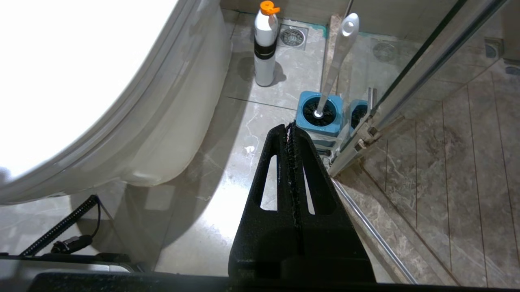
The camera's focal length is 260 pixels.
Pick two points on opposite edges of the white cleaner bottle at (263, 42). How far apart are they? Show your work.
Real size ≈ 5.6 cm
Opposite edges: (254, 42), (276, 44)
Apparent size = sqrt((276 - 254)^2 + (44 - 42)^2) = 22 px
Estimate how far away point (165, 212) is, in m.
0.684
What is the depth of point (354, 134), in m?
0.479
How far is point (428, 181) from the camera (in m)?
0.676
